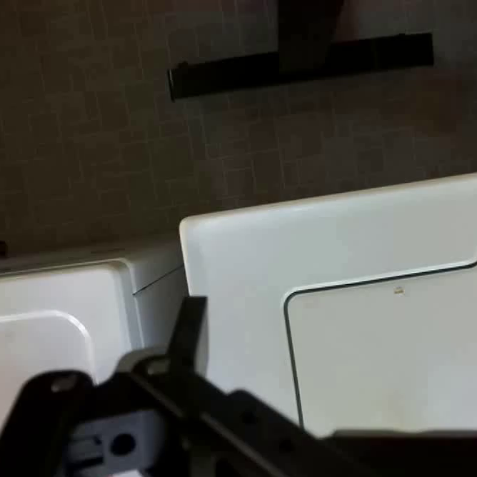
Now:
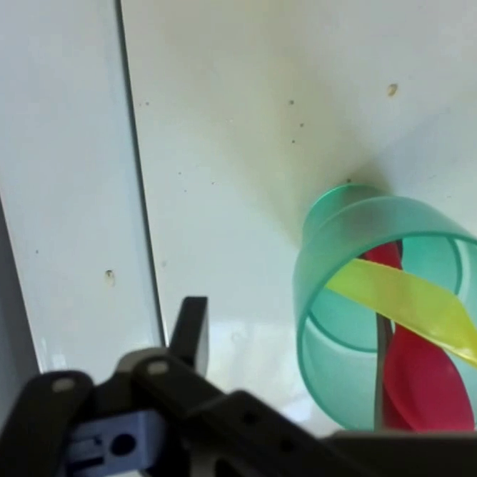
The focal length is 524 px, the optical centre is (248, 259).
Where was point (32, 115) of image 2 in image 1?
hidden
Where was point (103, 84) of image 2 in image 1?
hidden
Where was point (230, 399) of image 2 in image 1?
on the gripper
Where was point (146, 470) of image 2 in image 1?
on the gripper
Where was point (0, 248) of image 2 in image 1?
out of view
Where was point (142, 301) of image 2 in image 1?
out of view
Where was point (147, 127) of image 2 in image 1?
hidden
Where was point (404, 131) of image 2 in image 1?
out of view
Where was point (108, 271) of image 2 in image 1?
out of view
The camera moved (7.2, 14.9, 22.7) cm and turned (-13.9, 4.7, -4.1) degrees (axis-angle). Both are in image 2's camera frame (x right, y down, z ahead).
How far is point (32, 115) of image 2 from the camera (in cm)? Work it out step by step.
Same point in image 1: hidden, so can't triangulate
Estimated depth: about 30.2 cm
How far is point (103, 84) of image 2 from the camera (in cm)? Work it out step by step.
Same point in image 1: hidden, so can't triangulate
Estimated depth: about 29.8 cm
